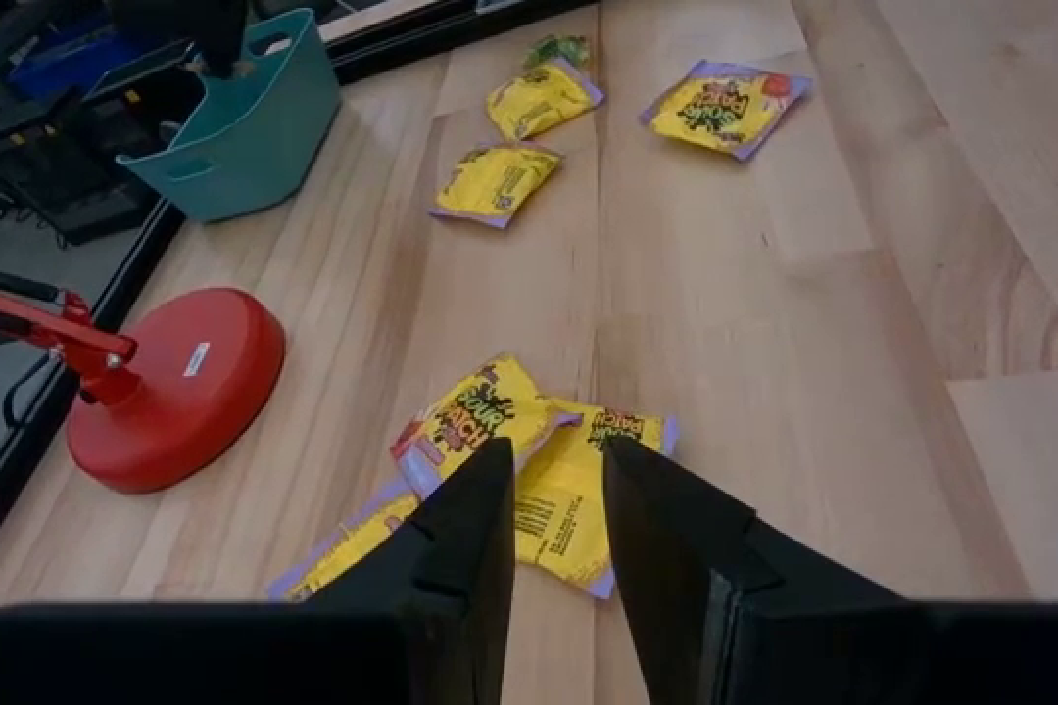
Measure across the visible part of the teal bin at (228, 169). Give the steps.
Actual span ≈ 19.0 cm
Edges: (175, 204), (325, 55)
Span in pixels = √((325 - 175)² + (204 - 55)²) = 211 px
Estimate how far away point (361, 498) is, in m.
0.315
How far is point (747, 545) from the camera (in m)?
0.067
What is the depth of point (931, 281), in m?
0.276
